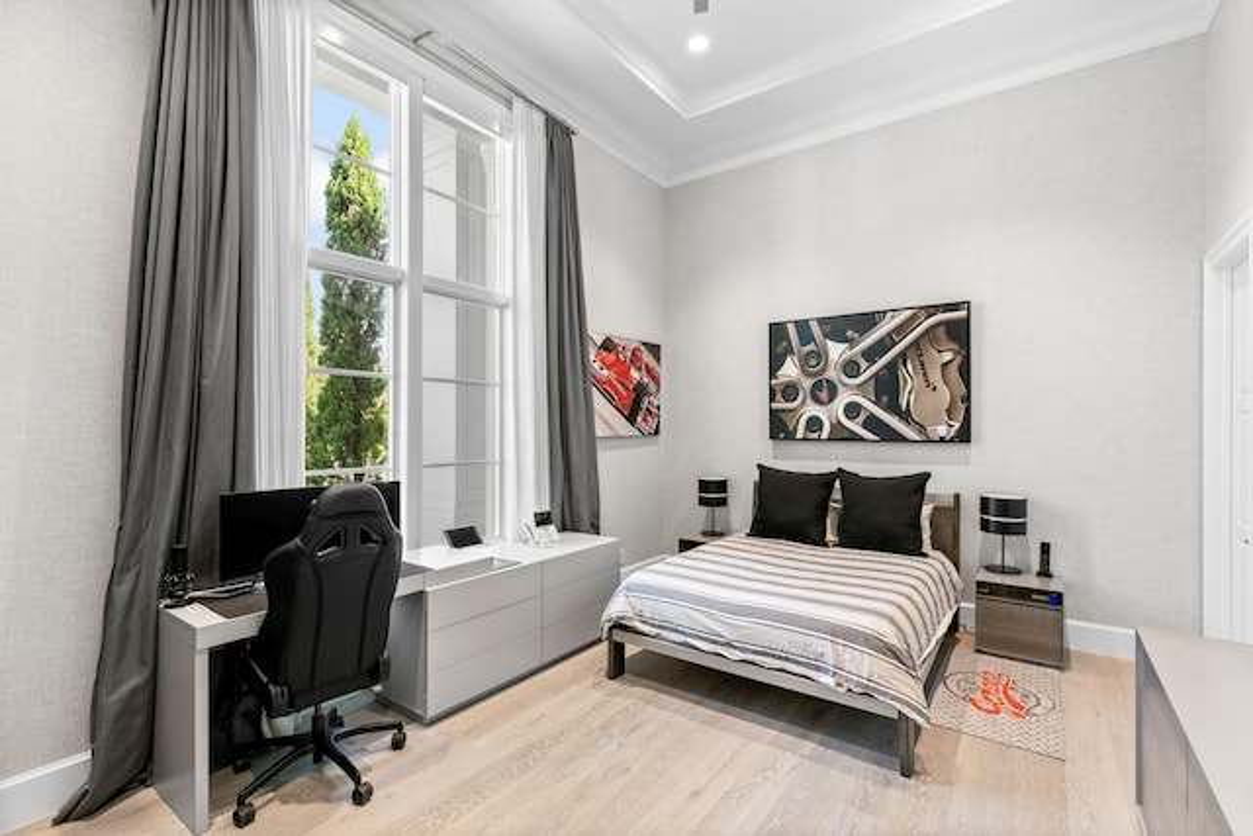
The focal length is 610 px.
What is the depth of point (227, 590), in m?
2.365
